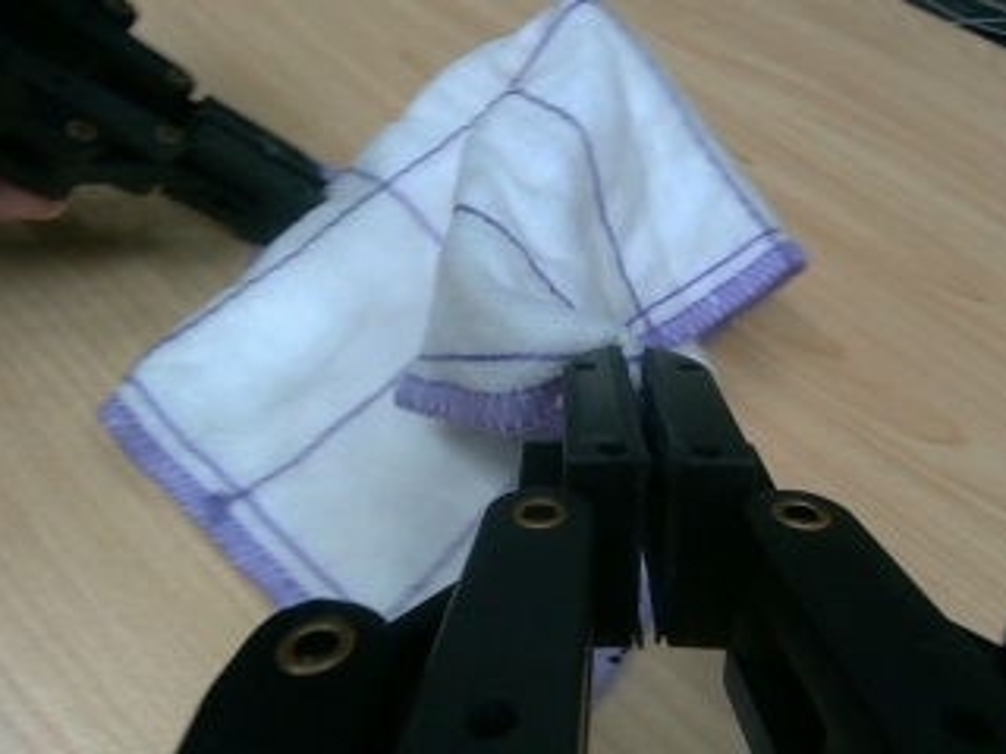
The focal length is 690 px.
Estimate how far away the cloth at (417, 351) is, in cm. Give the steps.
Actual size ≈ 16.8 cm
Edges: (210, 537), (691, 108)
Apparent size = √((691 - 210)² + (537 - 108)²) = 645 px
Depth = focal length × actual size / apparent size = 690 × 16.8 / 645 = 18.0 cm
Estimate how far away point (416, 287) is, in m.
0.190
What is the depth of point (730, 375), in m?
0.206
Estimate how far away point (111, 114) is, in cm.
17.0
